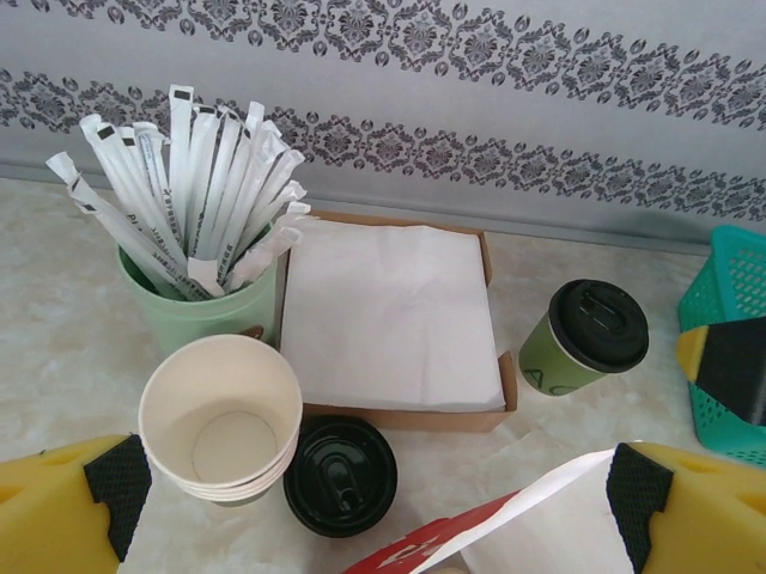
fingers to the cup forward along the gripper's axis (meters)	0.260
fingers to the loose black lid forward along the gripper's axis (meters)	0.209
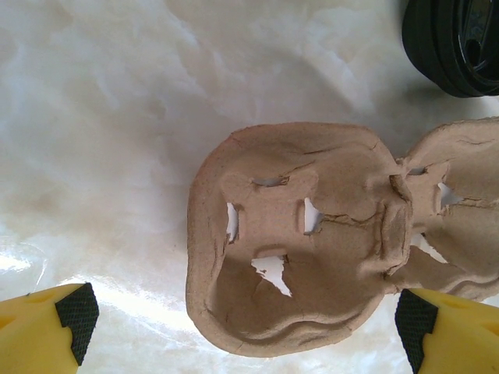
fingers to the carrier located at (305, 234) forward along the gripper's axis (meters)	0.084
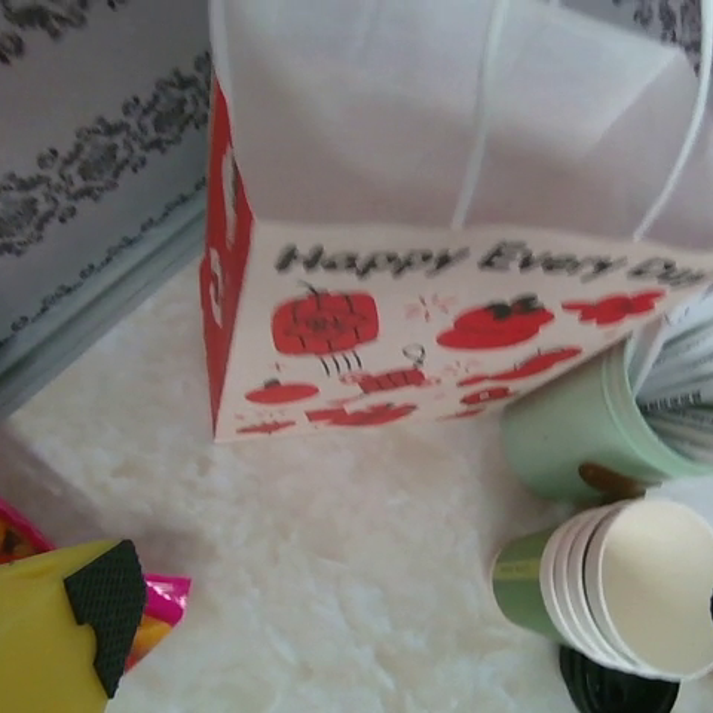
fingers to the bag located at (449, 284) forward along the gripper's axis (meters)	0.146
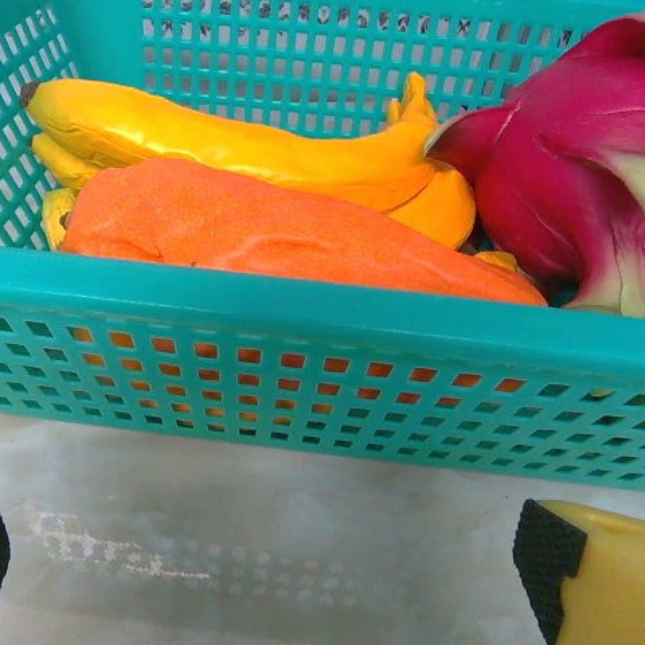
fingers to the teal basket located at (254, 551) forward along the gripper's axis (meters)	0.053
